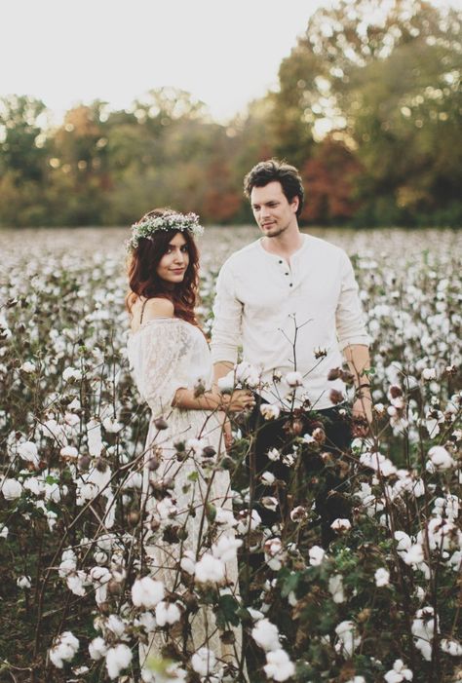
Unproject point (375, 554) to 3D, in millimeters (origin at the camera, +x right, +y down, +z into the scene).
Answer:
(436, 644, 2348)

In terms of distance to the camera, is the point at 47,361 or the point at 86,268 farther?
the point at 86,268

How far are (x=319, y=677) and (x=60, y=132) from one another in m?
70.5

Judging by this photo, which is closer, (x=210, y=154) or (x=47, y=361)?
(x=47, y=361)

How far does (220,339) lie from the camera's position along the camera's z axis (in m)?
3.48

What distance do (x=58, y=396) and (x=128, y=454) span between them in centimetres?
98

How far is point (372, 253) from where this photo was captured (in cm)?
1153

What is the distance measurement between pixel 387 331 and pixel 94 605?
306 cm

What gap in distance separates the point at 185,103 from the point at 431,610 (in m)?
72.5

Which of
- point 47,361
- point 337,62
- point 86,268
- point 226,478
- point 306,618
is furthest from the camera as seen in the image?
point 337,62

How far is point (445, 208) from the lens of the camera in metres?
34.6

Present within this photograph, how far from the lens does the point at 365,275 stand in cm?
775

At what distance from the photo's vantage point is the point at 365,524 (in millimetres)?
2994

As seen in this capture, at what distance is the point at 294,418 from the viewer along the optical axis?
2590 mm

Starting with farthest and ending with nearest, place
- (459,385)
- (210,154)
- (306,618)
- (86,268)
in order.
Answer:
(210,154) → (86,268) → (459,385) → (306,618)

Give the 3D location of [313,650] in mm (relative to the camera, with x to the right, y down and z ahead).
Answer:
(220, 824, 2076)

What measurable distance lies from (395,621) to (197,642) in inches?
30.0

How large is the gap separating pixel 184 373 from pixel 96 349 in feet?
4.15

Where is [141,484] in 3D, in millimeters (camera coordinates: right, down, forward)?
(-349, 561, 3051)

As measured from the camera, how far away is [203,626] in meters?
2.83

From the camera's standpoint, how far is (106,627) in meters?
2.20

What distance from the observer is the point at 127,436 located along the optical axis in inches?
176
